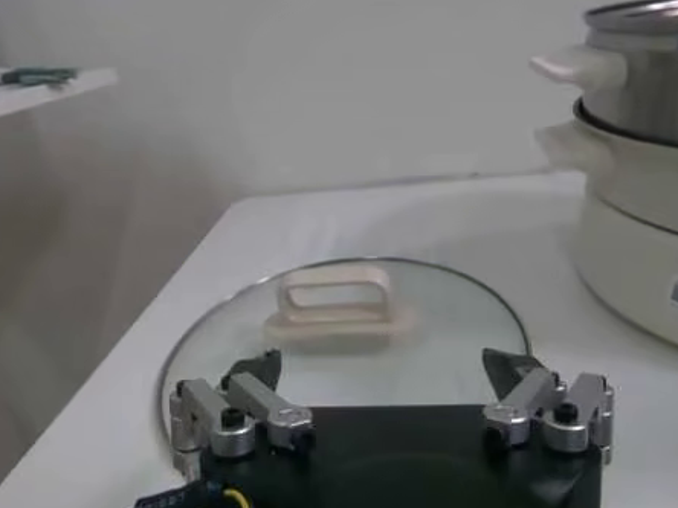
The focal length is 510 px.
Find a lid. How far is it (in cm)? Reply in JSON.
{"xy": [408, 362], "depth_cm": 38.0}
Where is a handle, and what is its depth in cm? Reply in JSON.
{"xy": [582, 66], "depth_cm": 33.0}
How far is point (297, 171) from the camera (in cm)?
75.1
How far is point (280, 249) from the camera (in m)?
0.594
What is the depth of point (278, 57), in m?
0.681
